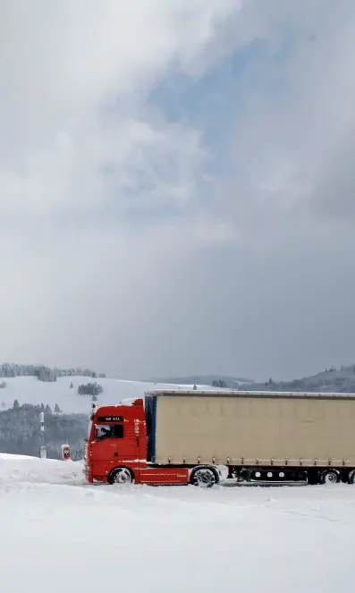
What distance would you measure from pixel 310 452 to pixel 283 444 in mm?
1152

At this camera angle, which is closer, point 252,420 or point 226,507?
point 226,507

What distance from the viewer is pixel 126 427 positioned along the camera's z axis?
2248cm

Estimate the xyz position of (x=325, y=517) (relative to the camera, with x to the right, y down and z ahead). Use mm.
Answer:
(3469, 5161, 14203)

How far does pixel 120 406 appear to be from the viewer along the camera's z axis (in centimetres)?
2267

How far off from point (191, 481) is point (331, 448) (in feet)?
18.4

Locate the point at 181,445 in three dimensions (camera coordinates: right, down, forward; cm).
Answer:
(13, 555, 2261)

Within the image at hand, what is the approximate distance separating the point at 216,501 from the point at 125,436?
522 centimetres

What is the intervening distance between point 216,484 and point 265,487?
77.3 inches

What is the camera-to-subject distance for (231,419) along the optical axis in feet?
75.6

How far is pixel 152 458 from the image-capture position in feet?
73.7

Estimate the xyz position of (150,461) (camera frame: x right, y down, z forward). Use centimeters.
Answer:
(-99, 612, 2250)

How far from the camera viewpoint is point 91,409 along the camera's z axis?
22750mm

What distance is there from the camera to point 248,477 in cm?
2289

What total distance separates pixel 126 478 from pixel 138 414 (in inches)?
90.8

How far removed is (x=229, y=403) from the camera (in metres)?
23.2

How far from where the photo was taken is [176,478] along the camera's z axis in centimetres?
2234

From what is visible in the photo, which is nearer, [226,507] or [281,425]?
[226,507]

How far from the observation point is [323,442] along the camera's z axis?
23.5 metres

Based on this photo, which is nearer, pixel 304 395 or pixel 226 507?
pixel 226 507

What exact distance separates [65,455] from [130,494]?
12.1 metres
